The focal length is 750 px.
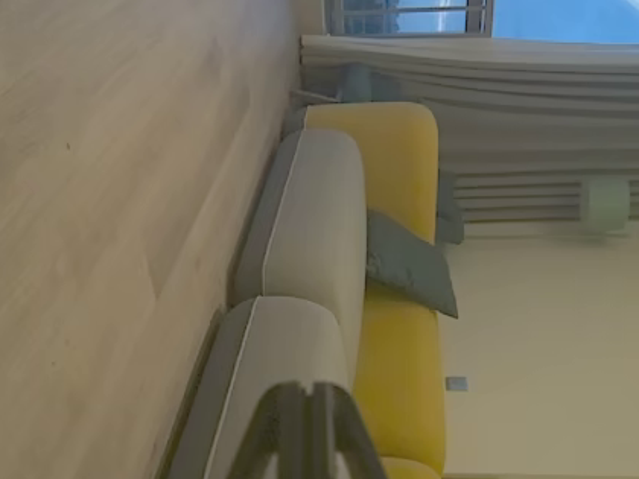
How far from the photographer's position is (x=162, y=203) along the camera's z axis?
163.9 centimetres

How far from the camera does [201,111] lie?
1.982 metres

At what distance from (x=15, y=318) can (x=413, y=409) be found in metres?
1.751

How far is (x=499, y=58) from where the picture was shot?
3.939 meters

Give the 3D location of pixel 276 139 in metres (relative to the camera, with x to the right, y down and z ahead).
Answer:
(-0.185, -0.413, 3.161)

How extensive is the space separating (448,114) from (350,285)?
1958 millimetres

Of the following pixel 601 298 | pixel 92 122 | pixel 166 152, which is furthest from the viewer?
pixel 601 298

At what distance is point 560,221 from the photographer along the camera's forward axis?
4.280 metres

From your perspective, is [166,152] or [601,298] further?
[601,298]

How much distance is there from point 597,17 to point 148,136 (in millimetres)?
3236

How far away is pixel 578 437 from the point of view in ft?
9.347

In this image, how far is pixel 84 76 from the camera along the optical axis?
49.00 inches

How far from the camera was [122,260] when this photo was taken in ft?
4.532

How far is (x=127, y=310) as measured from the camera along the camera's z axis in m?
1.403

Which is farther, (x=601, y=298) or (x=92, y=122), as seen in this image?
(x=601, y=298)

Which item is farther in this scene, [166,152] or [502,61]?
[502,61]

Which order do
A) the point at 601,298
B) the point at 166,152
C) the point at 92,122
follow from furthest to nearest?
1. the point at 601,298
2. the point at 166,152
3. the point at 92,122

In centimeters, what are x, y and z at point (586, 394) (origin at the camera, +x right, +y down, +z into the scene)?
(112.2, 65.6, 307.0)

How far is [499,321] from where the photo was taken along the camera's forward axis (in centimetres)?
356.2

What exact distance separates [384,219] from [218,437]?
6.140 feet

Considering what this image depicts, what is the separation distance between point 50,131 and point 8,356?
1.149 ft

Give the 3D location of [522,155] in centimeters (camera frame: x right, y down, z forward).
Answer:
(111.1, -45.4, 414.1)

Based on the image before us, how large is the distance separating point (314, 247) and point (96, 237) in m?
1.060
